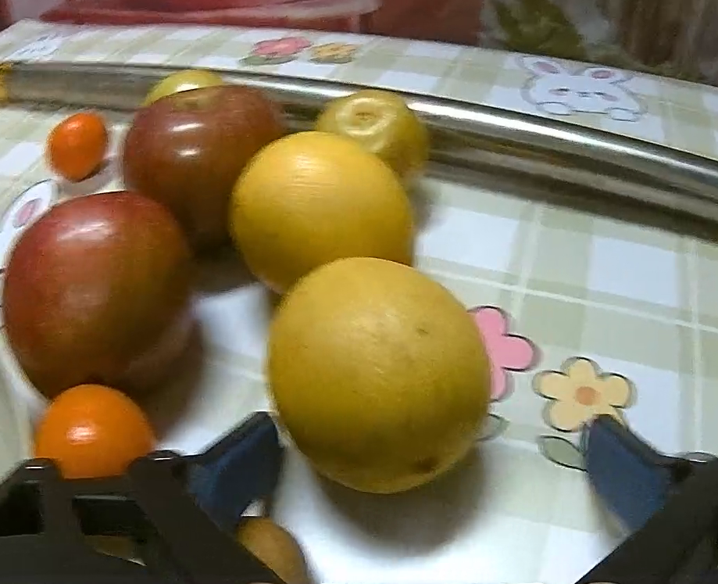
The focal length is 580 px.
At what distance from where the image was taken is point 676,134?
0.911ft

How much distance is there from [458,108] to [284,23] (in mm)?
444

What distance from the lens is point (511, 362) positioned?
0.593 ft

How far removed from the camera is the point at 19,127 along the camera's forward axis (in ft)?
1.087

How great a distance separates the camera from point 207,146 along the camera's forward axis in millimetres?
192

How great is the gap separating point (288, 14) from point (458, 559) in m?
0.601

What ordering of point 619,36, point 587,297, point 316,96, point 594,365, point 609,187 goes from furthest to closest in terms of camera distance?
point 619,36, point 316,96, point 609,187, point 587,297, point 594,365

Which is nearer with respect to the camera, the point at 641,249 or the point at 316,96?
the point at 641,249

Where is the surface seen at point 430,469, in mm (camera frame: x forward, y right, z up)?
(117, 14, -37)

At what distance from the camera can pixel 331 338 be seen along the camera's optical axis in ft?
0.371

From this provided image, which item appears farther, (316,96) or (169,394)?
(316,96)

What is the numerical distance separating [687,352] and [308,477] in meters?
0.131

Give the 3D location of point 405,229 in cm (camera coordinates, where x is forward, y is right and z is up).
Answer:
(17.8, 1.4, 1.9)

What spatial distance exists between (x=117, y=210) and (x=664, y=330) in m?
0.182

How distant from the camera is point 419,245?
224 millimetres

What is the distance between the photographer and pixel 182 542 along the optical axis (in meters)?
0.071

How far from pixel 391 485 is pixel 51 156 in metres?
0.240

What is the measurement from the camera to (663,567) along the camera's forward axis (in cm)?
5.9

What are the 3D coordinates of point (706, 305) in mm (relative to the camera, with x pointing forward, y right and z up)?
(189, 128, -5)

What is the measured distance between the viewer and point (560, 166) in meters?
0.227

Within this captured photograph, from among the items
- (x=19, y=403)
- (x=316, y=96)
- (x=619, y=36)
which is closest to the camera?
(x=19, y=403)

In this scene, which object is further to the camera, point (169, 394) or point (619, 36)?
point (619, 36)

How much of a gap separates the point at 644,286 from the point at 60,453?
20.0 centimetres
